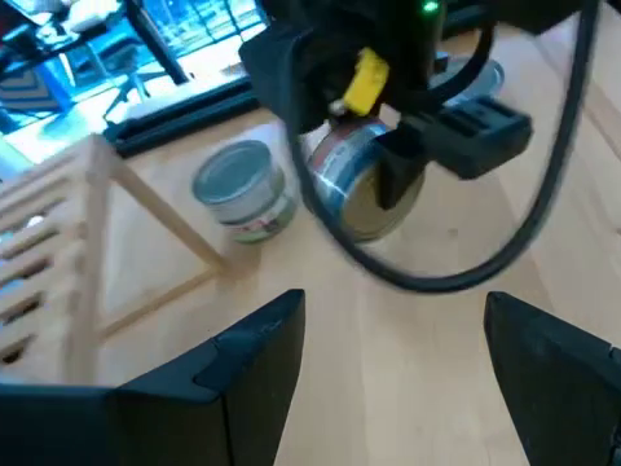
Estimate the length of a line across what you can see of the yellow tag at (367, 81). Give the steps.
Physical size: about 3.1 cm
Opposite edges: (355, 112), (378, 56)
Size in pixels = sqrt((378 - 355)^2 + (112 - 56)^2) = 61 px
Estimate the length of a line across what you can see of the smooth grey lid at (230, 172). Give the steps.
Physical size: about 8.1 cm
Opposite edges: (197, 197), (266, 146)
Size in pixels = sqrt((266 - 197)^2 + (197 - 146)^2) = 86 px
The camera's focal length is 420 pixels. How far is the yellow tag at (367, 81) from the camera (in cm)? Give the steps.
Depth = focal length * physical size / size in pixels = 420 * 3.1 / 61 = 21.3 cm
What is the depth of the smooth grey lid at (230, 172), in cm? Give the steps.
Depth = focal length * physical size / size in pixels = 420 * 8.1 / 86 = 39.6 cm
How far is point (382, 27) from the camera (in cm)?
20.7
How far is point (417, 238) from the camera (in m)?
0.36
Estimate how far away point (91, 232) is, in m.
0.23
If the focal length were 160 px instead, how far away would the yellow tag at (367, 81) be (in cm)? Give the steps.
Depth = focal length * physical size / size in pixels = 160 * 3.1 / 61 = 8.1 cm
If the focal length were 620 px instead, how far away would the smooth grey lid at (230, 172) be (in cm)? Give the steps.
Depth = focal length * physical size / size in pixels = 620 * 8.1 / 86 = 58.4 cm
